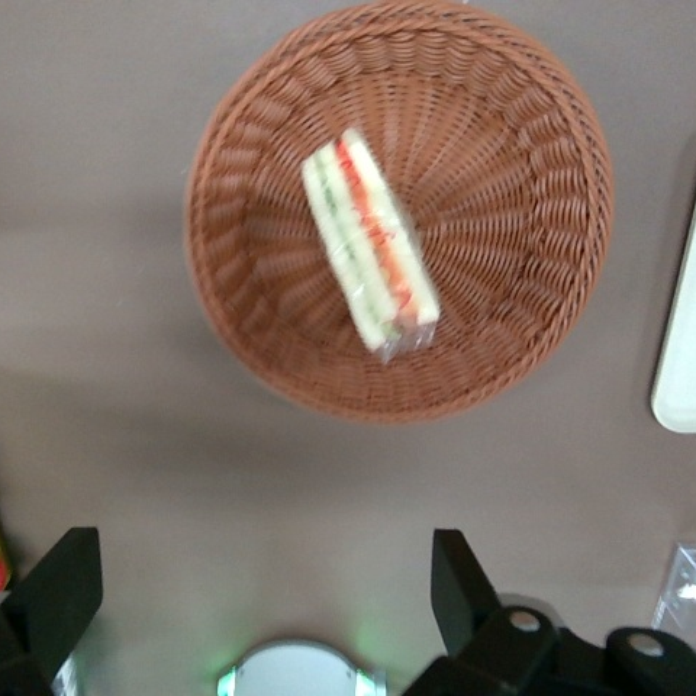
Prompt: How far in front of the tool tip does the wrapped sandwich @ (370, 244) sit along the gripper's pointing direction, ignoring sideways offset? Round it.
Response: 8 in.

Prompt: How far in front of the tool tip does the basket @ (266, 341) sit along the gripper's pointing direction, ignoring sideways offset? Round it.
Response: 11 in.

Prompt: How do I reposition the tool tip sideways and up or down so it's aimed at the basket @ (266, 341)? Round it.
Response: Left: 1 in; up: 1 in.

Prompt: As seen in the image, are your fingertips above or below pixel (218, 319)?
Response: Below.

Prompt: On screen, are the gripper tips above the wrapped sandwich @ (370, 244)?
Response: No.

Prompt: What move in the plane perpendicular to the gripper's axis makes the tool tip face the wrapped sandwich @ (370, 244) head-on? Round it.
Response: Right: 2 in; up: 4 in.

